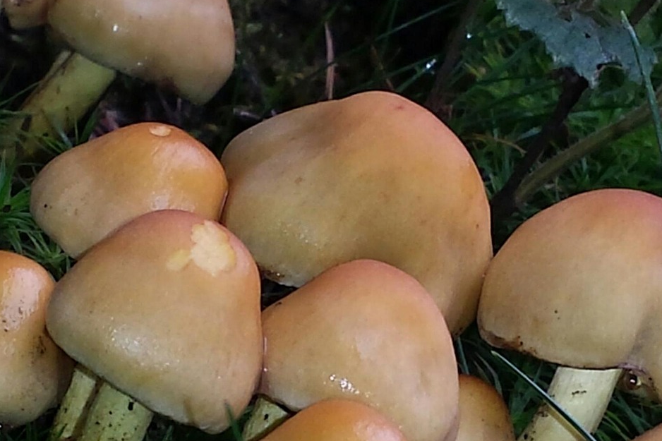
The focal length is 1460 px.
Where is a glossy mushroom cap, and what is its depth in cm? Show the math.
Pixel: (362, 197)
Edge pixels: (221, 156), (490, 235)
Size in pixels = √((490 − 221)² + (235 − 156)²) = 280 px
Real size ≈ 5.8 cm
Distance = focal length × real size / size in pixels = 1460 × 5.8 / 280 = 30.2 cm
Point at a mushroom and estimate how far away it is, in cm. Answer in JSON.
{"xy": [152, 348], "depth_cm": 26.5}
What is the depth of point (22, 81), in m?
0.413
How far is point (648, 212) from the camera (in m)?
0.295
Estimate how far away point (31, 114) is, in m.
0.380
